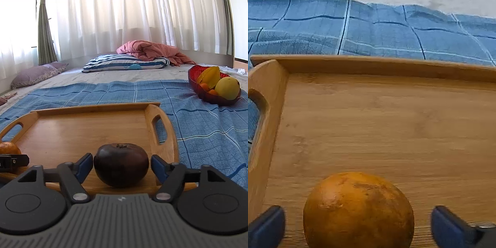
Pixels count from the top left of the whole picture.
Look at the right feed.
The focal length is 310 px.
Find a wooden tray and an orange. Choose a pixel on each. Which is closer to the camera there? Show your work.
Wooden tray: pixel (444, 131), depth ≈ 25.5 cm
Orange: pixel (358, 224), depth ≈ 12.3 cm
Comparison: 12.3 < 25.5
Closer: orange
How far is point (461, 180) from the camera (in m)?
0.212
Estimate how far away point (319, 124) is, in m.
0.249
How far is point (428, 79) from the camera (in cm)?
32.7
